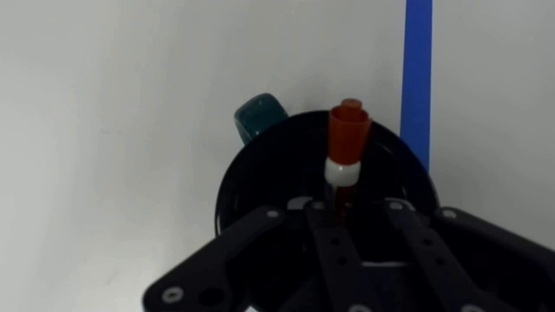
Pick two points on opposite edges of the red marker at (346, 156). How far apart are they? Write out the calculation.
Actual size ~ 4.9 cm
Opposite edges: (343, 205), (351, 99)
Apparent size = sqrt((351 - 343)**2 + (205 - 99)**2) = 106 px
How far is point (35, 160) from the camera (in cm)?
24.6
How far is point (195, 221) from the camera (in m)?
0.234
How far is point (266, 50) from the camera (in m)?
0.271
